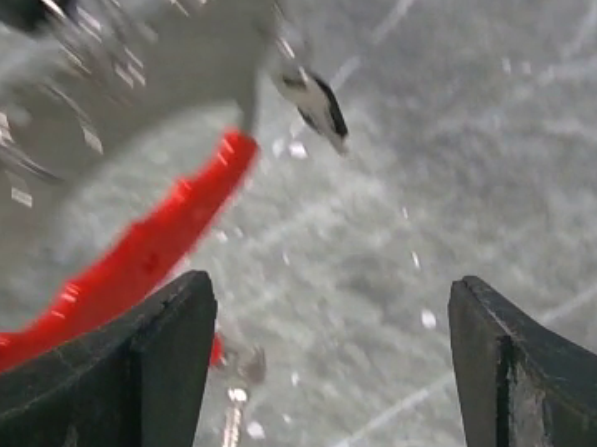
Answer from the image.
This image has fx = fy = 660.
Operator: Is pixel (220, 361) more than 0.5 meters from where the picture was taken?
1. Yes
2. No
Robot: 2.
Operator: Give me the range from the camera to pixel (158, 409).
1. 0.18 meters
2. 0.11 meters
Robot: 2.
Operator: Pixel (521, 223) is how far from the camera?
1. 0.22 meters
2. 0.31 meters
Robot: 2.
